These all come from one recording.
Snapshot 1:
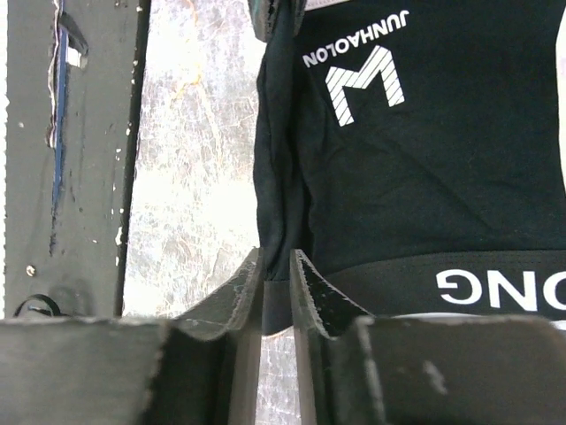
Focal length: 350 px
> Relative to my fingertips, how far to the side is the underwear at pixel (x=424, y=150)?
7.1 centimetres to the right or so.
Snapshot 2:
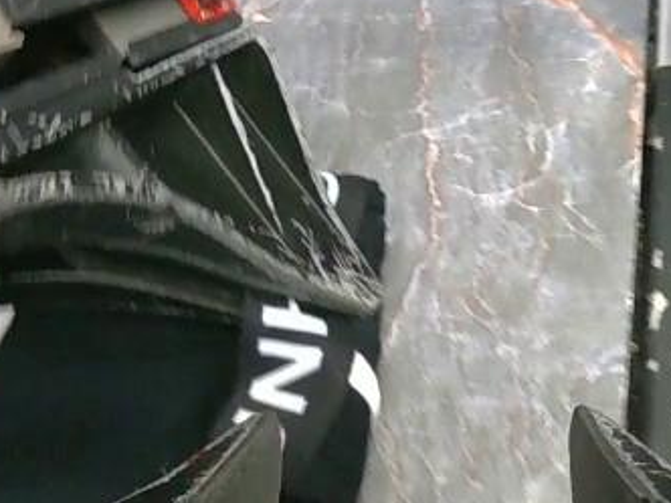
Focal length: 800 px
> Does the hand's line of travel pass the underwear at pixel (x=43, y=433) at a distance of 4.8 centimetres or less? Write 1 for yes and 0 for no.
0
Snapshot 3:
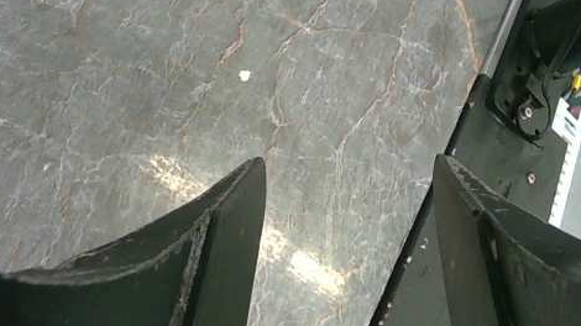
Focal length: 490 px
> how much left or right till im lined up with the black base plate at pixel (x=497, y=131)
I'd say 11.9 centimetres to the right.
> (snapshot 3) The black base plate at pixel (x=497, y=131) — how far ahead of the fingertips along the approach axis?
About 15.6 centimetres.
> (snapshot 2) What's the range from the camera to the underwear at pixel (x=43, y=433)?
Its depth is about 21.3 centimetres.
